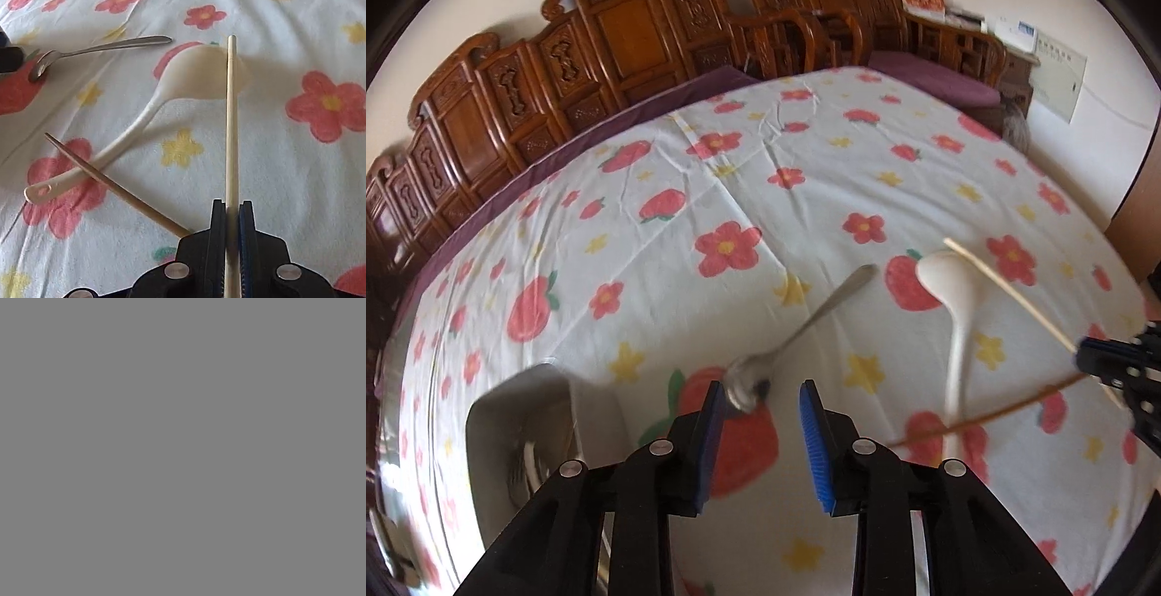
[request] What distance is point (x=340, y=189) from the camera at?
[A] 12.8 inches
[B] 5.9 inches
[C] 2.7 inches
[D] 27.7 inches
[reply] [B]
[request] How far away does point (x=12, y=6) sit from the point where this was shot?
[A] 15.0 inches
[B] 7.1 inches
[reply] [A]
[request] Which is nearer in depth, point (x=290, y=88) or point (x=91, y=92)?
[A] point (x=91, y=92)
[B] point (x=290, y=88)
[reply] [B]
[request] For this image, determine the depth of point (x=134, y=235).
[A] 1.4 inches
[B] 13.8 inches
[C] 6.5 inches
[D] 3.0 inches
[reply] [C]
